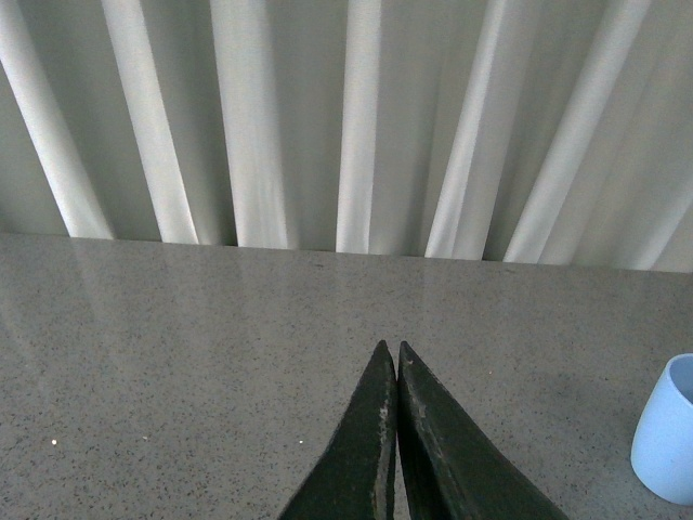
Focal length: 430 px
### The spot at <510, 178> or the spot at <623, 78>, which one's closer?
The spot at <623, 78>

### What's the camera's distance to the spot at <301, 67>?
~53.7 cm

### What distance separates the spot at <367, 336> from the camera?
~50.6 cm

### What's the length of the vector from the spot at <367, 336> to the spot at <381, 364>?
~42.3 cm

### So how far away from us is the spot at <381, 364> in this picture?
~8.9 cm

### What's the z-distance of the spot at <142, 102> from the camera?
~54.7 cm

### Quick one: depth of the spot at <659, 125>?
~53.6 cm

